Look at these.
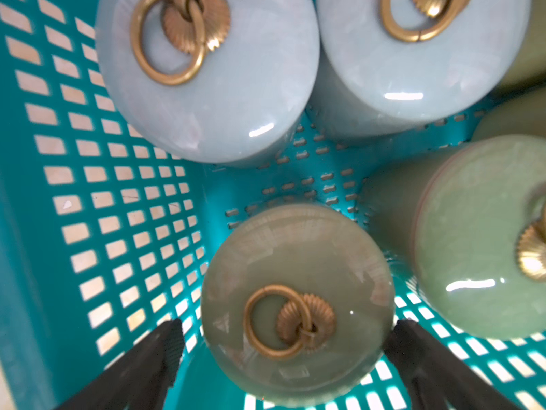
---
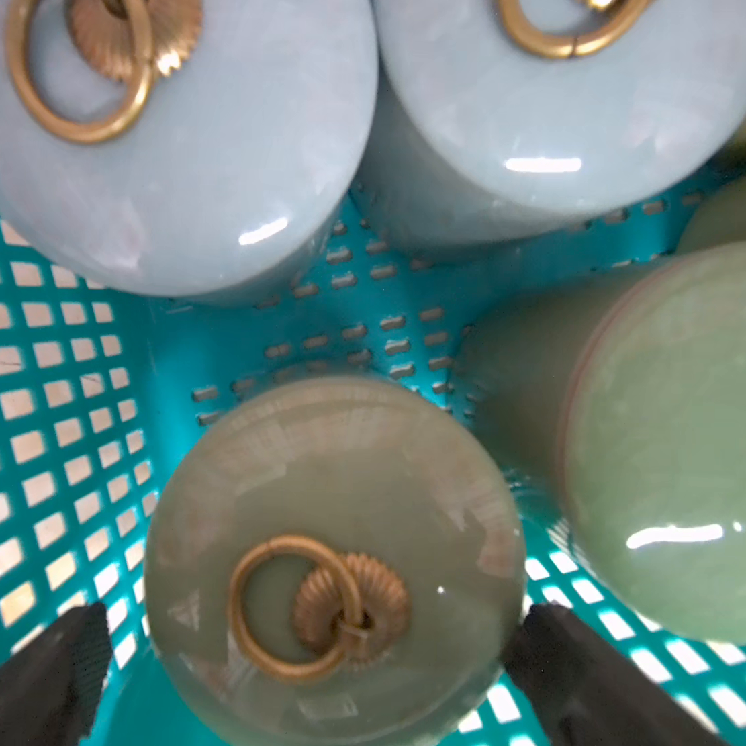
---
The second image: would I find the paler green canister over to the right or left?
right
